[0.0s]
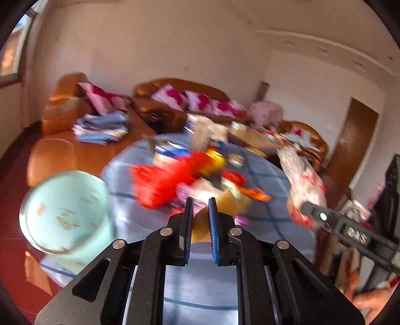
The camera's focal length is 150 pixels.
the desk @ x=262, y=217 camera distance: 0.31 metres
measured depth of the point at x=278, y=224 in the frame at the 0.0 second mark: 0.30 metres
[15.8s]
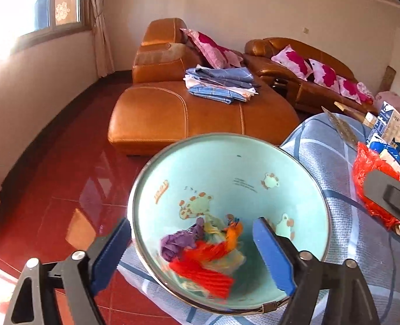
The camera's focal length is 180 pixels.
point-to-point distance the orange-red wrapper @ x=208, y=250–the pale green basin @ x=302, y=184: 0.16 metres
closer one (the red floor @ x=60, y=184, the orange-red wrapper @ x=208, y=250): the orange-red wrapper
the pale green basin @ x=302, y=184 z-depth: 0.21 metres
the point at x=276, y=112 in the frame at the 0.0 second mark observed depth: 3.45 metres
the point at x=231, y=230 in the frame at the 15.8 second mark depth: 0.31 metres
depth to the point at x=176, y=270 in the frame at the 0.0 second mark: 0.17 metres
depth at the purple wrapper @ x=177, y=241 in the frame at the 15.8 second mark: 0.24 metres
